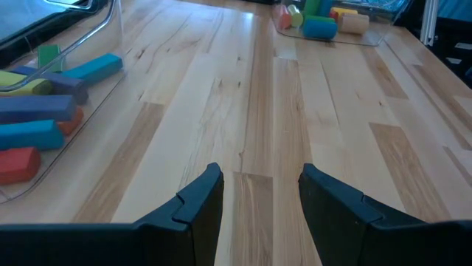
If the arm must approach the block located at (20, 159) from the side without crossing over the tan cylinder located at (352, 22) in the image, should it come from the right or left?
left
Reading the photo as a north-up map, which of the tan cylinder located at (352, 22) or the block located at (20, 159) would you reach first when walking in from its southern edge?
the block
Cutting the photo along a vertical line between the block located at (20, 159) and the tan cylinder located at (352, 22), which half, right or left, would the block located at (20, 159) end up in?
left
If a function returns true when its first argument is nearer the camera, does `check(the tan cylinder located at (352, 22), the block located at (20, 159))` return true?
no
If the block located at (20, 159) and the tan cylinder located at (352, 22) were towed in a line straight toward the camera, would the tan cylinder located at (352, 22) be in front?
no
